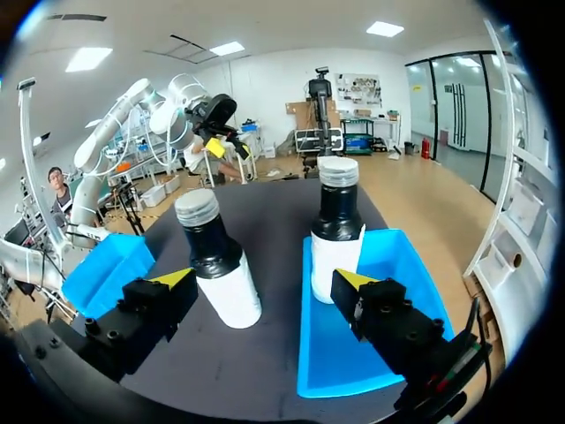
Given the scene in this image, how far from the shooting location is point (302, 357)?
0.127m

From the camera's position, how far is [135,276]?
0.950ft

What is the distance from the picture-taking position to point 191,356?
18.0cm

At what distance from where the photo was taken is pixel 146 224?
83.08 inches

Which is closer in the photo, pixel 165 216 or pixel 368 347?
pixel 368 347

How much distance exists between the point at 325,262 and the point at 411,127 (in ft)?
16.565

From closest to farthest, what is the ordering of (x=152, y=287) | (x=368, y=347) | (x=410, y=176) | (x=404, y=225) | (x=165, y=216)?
(x=152, y=287)
(x=368, y=347)
(x=165, y=216)
(x=404, y=225)
(x=410, y=176)

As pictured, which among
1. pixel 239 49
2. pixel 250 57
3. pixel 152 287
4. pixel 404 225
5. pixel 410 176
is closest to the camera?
pixel 152 287

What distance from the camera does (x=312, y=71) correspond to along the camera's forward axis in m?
3.231

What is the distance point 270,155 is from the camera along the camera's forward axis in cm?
396.5

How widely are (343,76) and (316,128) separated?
1.583m

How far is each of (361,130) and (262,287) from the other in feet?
13.729

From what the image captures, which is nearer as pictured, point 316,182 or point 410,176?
point 316,182

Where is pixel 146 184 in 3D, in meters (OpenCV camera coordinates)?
(-2.932, -0.517, 3.633)

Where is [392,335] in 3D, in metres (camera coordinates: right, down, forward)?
(0.042, 0.045, 0.043)

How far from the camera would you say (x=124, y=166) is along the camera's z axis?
86.43 inches

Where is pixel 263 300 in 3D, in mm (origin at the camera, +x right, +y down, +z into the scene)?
(-13, 150, 270)

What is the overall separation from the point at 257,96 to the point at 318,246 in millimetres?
4264

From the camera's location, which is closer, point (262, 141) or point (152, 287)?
point (152, 287)

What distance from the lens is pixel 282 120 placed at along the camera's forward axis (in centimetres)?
385.5

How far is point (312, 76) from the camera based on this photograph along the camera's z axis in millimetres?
3279

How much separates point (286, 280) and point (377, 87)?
4.665 m

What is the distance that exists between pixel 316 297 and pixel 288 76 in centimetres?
430.4
